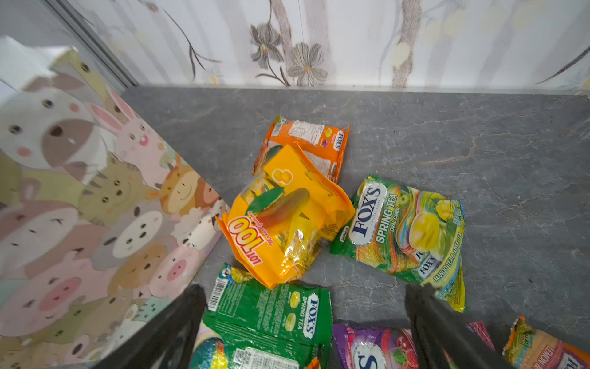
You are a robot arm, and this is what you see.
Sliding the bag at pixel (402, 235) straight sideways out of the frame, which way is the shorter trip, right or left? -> right
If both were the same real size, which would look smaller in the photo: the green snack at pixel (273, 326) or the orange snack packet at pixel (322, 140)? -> the orange snack packet
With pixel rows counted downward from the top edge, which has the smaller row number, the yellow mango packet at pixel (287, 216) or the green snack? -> the yellow mango packet
